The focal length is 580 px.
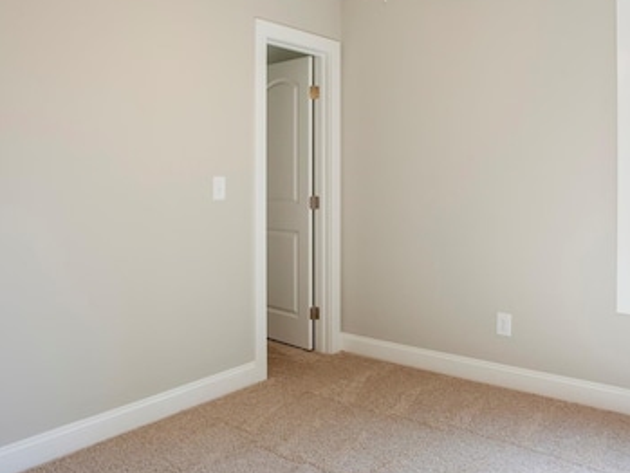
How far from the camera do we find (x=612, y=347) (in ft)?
9.67

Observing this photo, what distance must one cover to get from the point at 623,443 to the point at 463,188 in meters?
1.54

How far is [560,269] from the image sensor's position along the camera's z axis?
10.1 feet

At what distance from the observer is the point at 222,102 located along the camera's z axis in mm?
3185

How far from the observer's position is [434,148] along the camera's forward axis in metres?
3.52

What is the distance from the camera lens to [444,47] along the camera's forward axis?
3391 mm

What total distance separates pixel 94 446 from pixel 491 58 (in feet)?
9.32

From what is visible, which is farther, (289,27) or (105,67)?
(289,27)

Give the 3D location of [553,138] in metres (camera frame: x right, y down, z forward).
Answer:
(1.30, -0.54, 3.02)

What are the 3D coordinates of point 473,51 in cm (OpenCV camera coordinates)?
(94, -109, 327)

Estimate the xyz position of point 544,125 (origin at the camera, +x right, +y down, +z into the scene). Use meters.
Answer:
(1.26, -0.61, 3.05)

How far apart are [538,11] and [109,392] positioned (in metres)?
2.93

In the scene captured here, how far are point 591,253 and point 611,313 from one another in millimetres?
315

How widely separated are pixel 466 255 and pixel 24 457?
2.43 metres

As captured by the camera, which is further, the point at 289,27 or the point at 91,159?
the point at 289,27

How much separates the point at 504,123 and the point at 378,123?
89 cm

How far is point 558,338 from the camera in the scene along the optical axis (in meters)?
3.12

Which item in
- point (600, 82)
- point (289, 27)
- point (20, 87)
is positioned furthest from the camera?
point (289, 27)

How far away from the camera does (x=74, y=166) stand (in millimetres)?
2607

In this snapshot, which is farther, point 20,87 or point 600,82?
point 600,82

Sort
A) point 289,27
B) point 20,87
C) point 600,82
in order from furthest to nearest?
point 289,27
point 600,82
point 20,87

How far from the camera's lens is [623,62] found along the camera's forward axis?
9.01ft

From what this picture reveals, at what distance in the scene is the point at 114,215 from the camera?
276 centimetres
